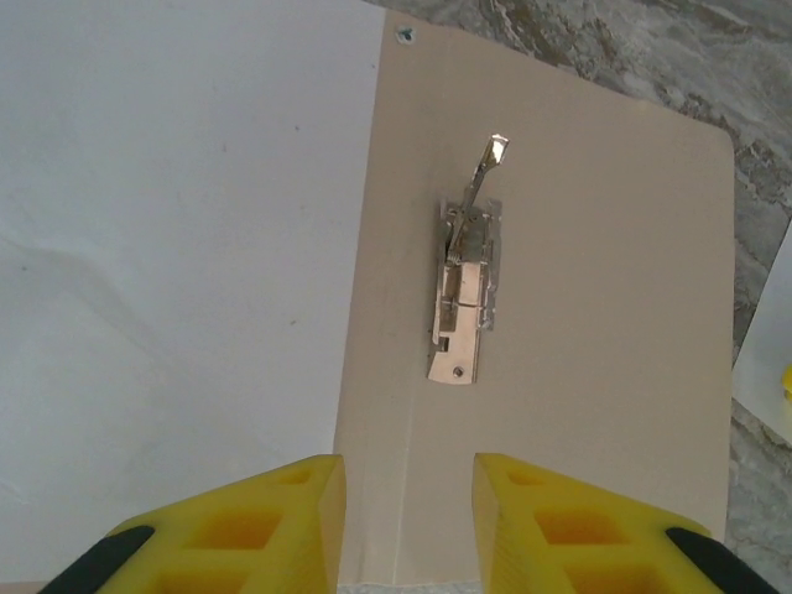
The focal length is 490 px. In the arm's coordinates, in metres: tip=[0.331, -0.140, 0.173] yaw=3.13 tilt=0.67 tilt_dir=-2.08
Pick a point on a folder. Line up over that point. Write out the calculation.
Folder: pixel (582, 309)
Spot straight below the gripper: (297, 408)
Offset right in the image ~ 0.171 m
Offset up in the image ~ 0.053 m
Image right, in the arm's axes = (cos(yaw), sin(yaw)) = (cos(3.13), sin(3.13)) = (-1.000, 0.012)
Image up, in the arm's axes = (-sin(yaw), cos(yaw)) = (-0.012, -1.000)
Move = offset right * image right + offset up * image up = 0.171 * (-1.000, 0.012) + 0.053 * (-0.012, -1.000) = (-0.172, -0.051) m
New position = tip + move = (0.331, -0.140) + (-0.172, -0.051) = (0.159, -0.191) m
Distance to move = sqrt((-0.172)**2 + (-0.051)**2) = 0.179 m
Lined up before moving (within 0.02 m)? 0.179 >= 0.02, so no
